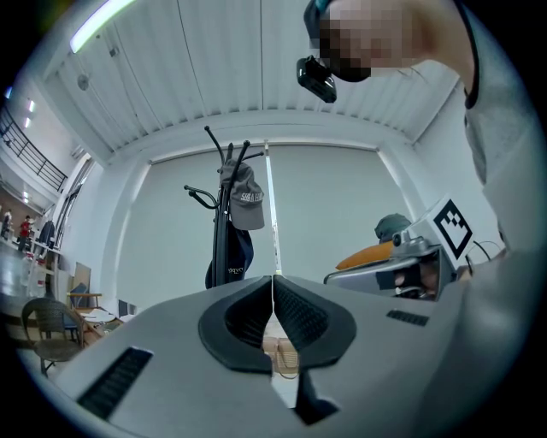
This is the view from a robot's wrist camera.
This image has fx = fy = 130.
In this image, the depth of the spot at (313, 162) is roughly 5ft.
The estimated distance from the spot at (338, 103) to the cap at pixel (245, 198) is 6ft.
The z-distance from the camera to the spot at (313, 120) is 4ft.
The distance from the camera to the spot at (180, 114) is 4ft.
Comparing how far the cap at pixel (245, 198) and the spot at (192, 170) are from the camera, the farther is the spot at (192, 170).
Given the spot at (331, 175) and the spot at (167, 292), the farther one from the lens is the spot at (331, 175).
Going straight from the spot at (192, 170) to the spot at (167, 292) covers 4ft.
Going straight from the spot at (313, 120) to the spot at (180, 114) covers 6ft.
